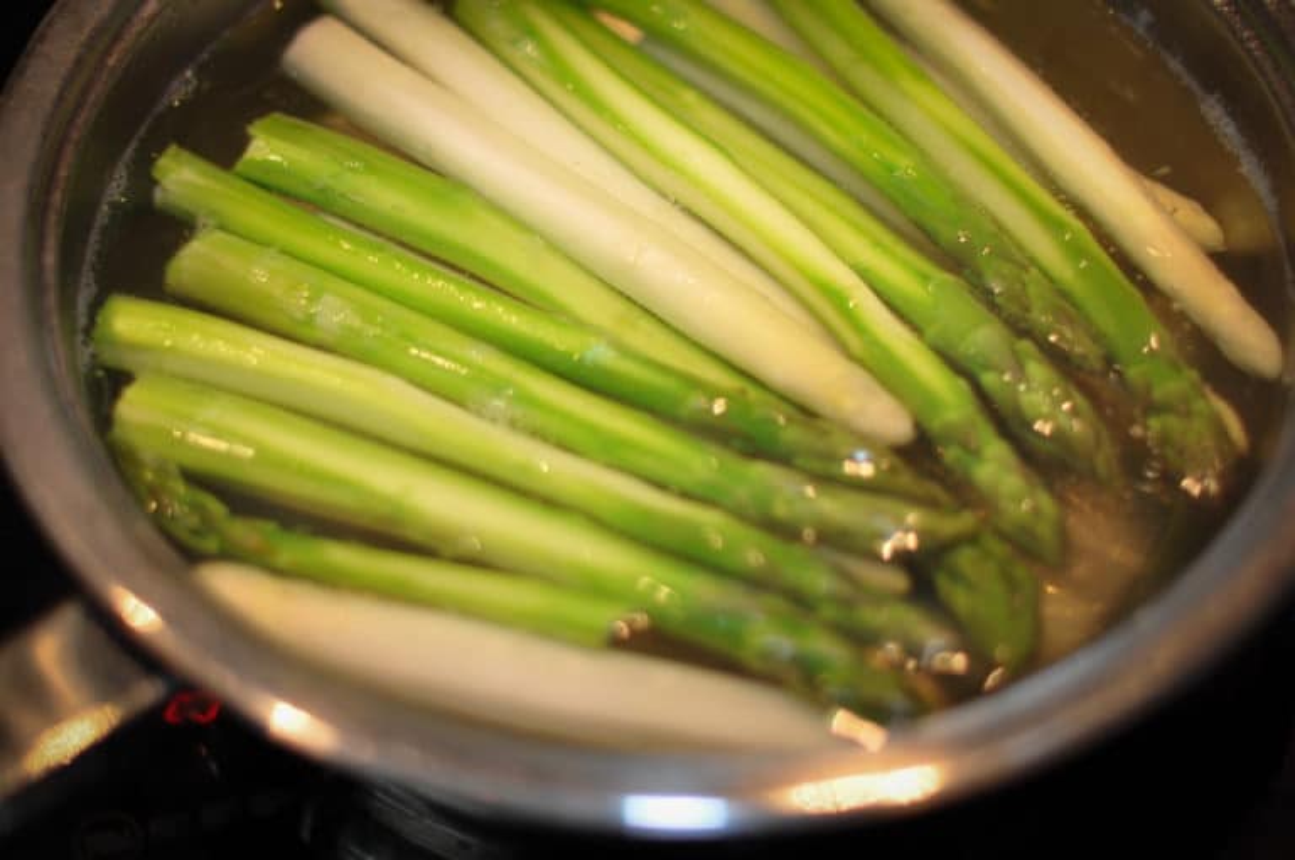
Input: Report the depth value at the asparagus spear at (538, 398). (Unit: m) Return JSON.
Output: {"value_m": 0.353}
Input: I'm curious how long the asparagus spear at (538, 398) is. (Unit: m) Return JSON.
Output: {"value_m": 0.155}
